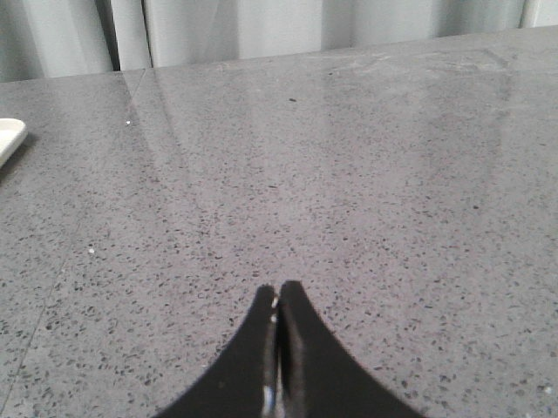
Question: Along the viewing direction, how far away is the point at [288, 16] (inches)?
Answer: 23.3

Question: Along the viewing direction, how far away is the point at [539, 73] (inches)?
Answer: 17.9

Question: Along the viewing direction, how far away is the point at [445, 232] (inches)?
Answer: 9.3

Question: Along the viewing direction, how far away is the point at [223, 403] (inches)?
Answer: 2.5

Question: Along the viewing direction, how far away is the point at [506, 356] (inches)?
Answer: 6.6

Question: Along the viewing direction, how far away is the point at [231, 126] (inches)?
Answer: 15.2

